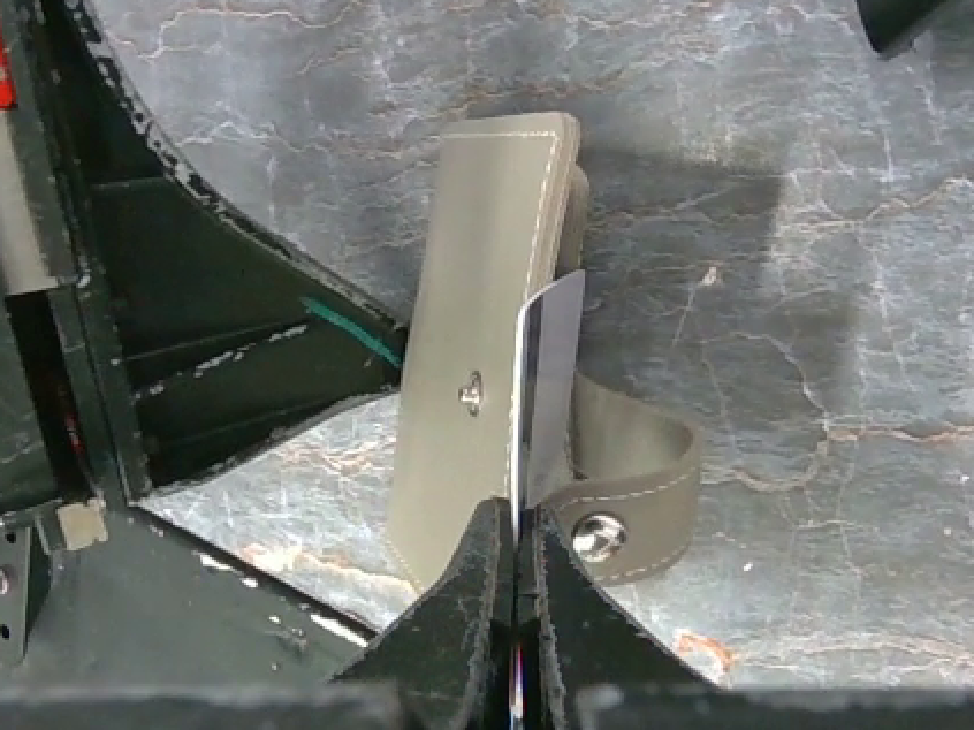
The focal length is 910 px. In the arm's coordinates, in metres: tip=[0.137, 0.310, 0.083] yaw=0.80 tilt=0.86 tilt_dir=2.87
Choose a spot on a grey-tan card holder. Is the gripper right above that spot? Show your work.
Grey-tan card holder: at (510, 208)
Spot straight below the gripper: (664, 451)
Error right in the image ≈ -0.009 m
Error up in the image ≈ 0.052 m
Image right, in the arm's axes = (cos(yaw), sin(yaw)) = (cos(0.80), sin(0.80)) = (0.697, 0.717)
Image up, in the arm's axes = (-sin(yaw), cos(yaw)) = (-0.717, 0.697)
Move = error right × image right + error up × image up = -0.009 × (0.697, 0.717) + 0.052 × (-0.717, 0.697) = (-0.044, 0.030) m
New position = tip + move = (0.137, 0.310) + (-0.044, 0.030) = (0.093, 0.340) m
Length of the move = √((-0.044)² + 0.030²) = 0.053 m
Lined up (within 0.02 m)? 0.053 ≥ 0.02, so no
